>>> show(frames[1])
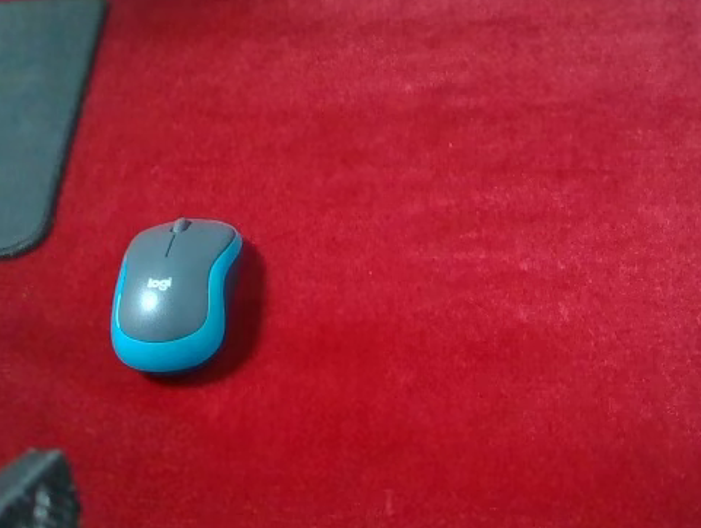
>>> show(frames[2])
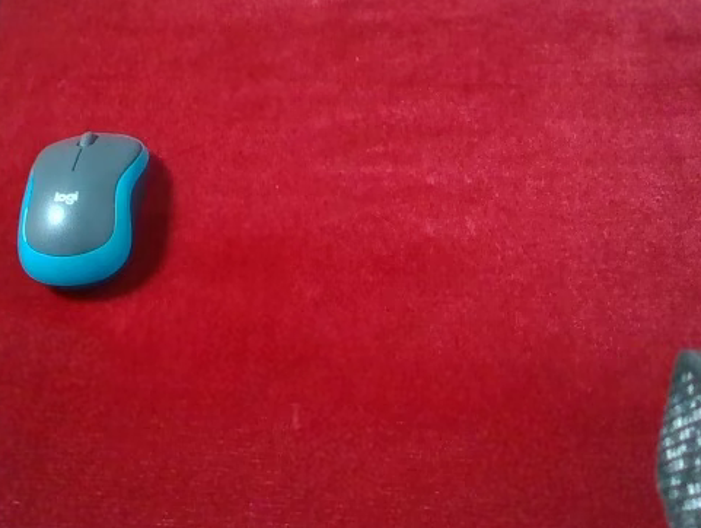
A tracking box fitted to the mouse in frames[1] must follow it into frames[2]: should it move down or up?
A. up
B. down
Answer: A
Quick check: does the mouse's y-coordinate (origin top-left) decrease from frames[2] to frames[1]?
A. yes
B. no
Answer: B
